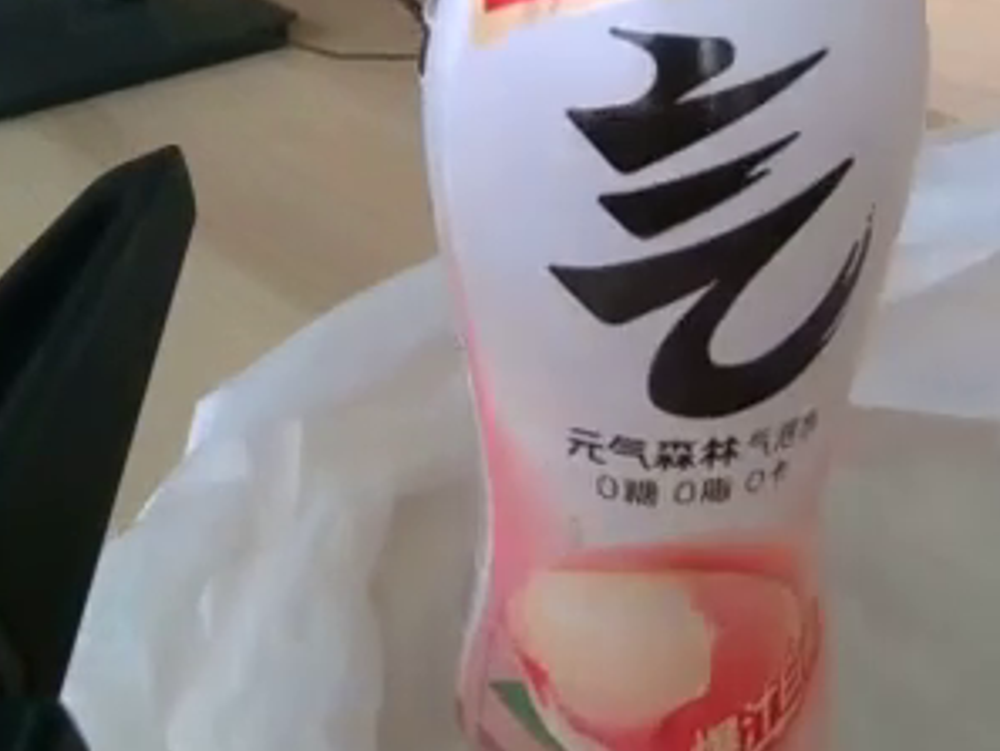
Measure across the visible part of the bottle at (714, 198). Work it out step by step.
True size ≈ 5.6 cm
Edge pixels: (436, 198), (904, 198)
Size in the image = 904 - 436 = 468 px
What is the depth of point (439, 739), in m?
0.217
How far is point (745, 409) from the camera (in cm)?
13.7
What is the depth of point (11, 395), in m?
0.085
